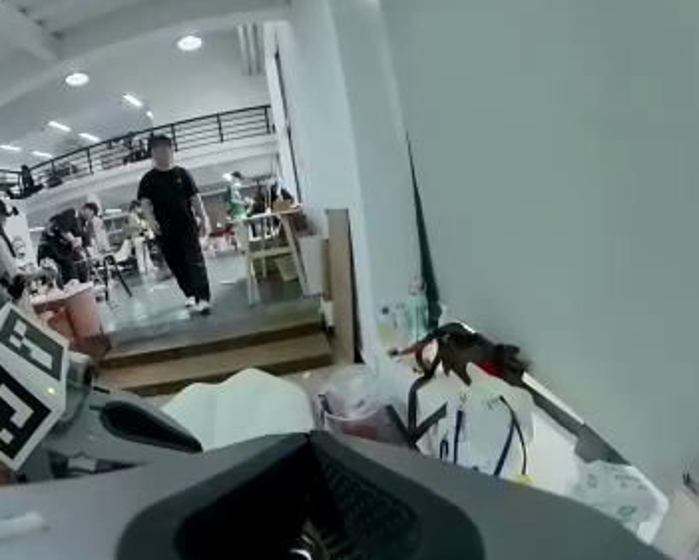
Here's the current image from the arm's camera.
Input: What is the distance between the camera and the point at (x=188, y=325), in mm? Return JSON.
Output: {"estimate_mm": 2352}
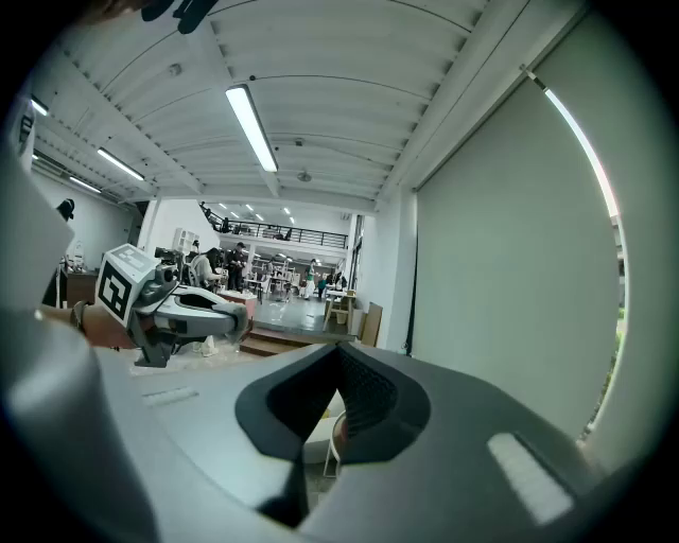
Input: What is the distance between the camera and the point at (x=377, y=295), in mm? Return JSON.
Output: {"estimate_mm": 2381}
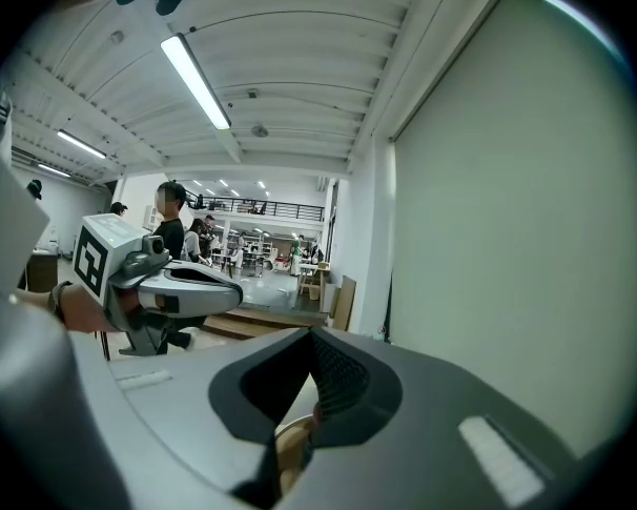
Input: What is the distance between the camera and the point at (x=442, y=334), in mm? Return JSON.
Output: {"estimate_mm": 724}
